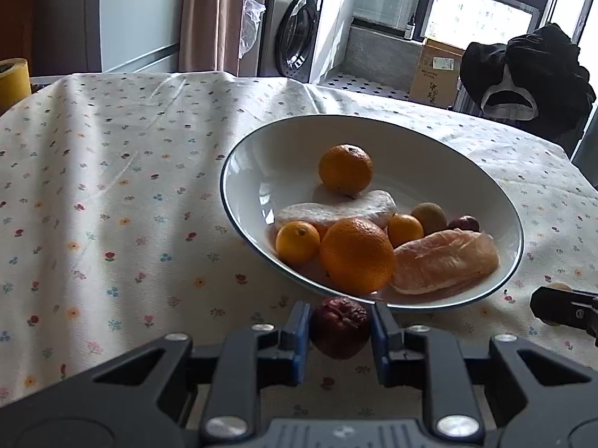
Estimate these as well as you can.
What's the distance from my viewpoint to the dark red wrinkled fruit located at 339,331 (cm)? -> 12.8 cm
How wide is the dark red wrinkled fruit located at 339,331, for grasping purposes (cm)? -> 2.1 cm
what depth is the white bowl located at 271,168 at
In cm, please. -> 28.3 cm
